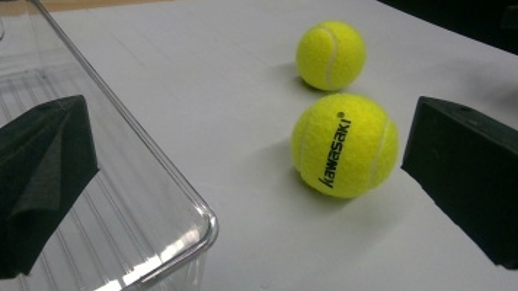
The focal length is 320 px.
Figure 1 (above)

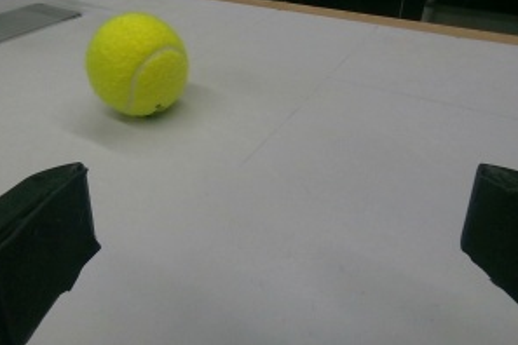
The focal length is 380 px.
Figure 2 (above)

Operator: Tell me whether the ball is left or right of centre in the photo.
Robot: left
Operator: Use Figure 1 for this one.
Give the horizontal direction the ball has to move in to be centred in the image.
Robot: left
